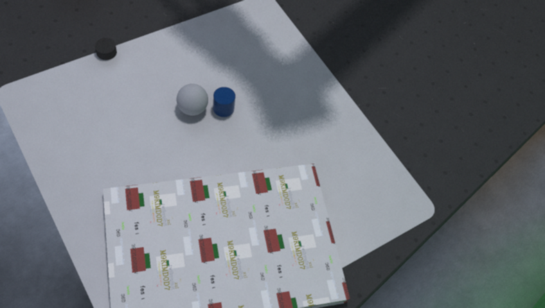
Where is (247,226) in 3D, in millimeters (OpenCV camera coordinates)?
(-27, 80, 654)

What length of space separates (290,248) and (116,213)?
0.627ft

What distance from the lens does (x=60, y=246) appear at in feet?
4.493

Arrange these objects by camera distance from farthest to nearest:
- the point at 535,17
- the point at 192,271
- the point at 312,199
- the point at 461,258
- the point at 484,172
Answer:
the point at 461,258 → the point at 535,17 → the point at 484,172 → the point at 312,199 → the point at 192,271

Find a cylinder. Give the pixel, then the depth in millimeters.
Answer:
(223,101), 717 millimeters

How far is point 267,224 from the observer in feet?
2.160

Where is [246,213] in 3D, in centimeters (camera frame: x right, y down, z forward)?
(-2.9, 6.6, 66.2)

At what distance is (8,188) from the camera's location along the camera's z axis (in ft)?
4.683

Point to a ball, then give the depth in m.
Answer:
[192, 99], 0.705 m

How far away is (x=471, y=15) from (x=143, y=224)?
565 mm

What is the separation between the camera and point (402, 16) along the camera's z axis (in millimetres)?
864

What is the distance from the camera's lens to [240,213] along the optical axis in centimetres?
66.1

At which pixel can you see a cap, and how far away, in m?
[105,49], 0.756 m

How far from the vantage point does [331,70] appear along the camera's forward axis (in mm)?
798

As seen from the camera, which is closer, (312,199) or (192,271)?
(192,271)

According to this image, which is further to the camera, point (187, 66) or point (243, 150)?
point (187, 66)

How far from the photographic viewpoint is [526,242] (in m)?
1.508

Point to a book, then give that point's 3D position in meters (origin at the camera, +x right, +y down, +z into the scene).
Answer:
(223, 242), at (-0.052, 0.095, 0.642)

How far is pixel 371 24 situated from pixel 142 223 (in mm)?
433

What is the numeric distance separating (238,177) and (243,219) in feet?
0.172

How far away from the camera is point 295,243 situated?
2.134ft
